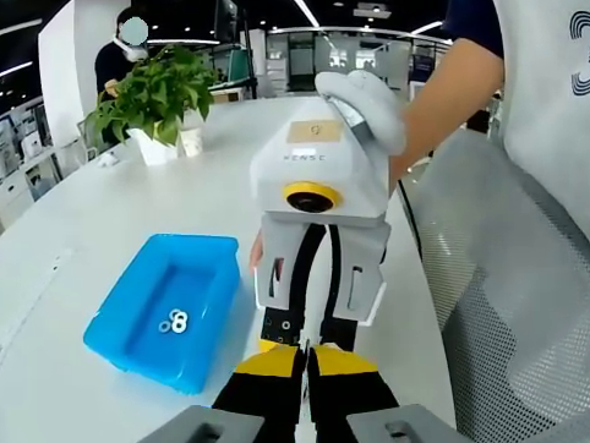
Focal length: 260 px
camera-to-blue container at x=129, y=318 distance (cm) = 22.6
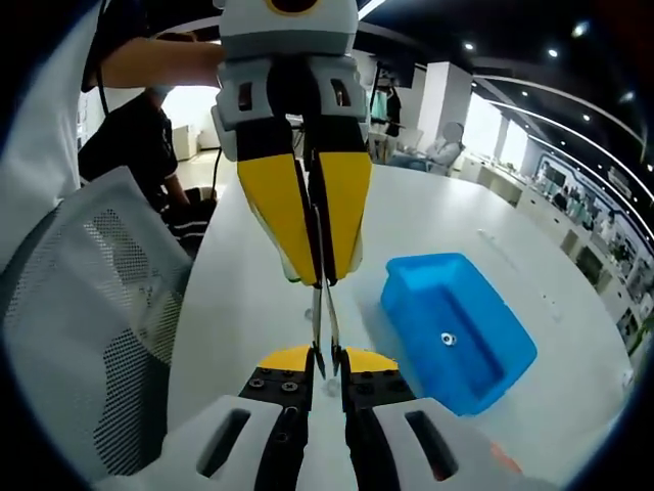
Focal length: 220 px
camera-to-container at x=409, y=306 distance (cm) = 18.0
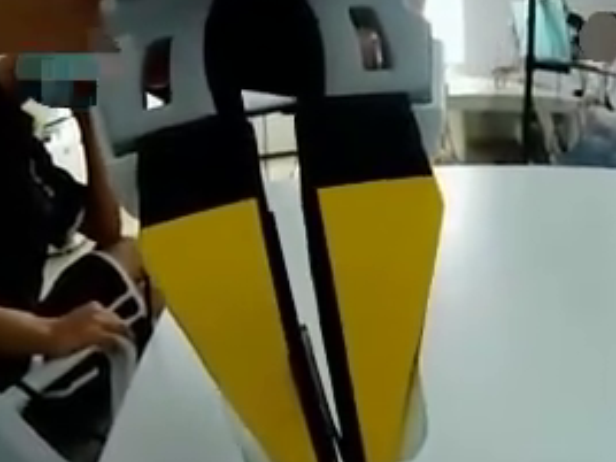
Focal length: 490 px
camera-to-spot at pixel x=90, y=350 distance (cm) = 58.5
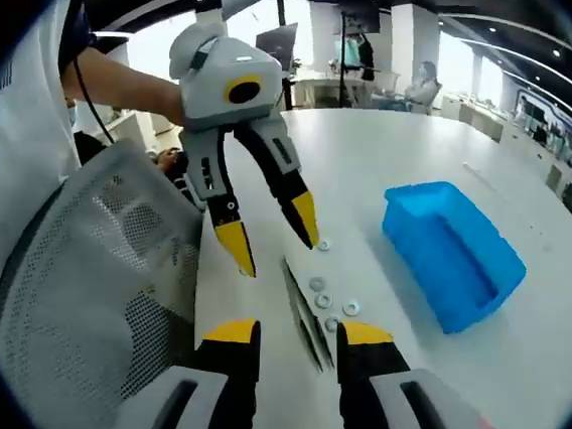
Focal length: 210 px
camera-to-tweezers at x=302, y=307 distance (cm) = 17.6
